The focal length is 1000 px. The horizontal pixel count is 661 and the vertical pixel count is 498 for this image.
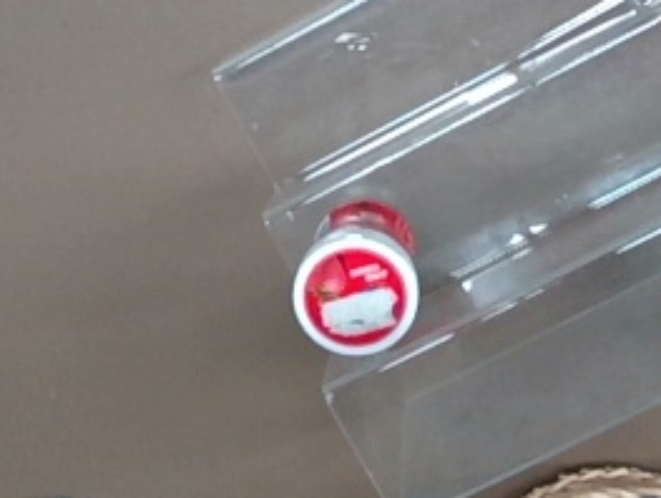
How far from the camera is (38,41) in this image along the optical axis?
572mm

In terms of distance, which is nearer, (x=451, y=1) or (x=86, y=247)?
(x=451, y=1)

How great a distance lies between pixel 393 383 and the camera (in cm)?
55.3

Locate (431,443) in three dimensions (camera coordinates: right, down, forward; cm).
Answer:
(5.1, 9.8, 51.1)

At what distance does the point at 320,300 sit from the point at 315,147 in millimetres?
183

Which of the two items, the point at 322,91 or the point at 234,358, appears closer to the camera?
the point at 322,91

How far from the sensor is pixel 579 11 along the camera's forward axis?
537 mm

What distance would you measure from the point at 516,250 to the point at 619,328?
0.305ft

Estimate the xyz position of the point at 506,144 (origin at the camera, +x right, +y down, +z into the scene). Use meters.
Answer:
(0.100, -0.059, 0.561)

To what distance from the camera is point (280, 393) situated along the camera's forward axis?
613 mm

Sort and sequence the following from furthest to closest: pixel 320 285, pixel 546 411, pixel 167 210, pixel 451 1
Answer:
1. pixel 167 210
2. pixel 451 1
3. pixel 546 411
4. pixel 320 285

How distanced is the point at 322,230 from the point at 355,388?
11.4 cm

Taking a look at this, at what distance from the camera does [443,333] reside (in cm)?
51.6

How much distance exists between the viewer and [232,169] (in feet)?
1.905

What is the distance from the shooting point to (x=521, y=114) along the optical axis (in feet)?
1.823

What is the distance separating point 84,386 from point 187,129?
0.553 feet

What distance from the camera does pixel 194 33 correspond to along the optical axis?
562 millimetres

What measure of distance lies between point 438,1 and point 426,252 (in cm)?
14.5

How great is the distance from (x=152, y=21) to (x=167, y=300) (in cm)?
16.3

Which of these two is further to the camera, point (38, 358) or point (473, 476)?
point (38, 358)

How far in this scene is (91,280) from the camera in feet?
1.985

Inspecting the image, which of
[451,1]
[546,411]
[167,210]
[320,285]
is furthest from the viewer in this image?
[167,210]

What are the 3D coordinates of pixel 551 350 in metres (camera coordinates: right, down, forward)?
(0.114, 0.053, 0.512)
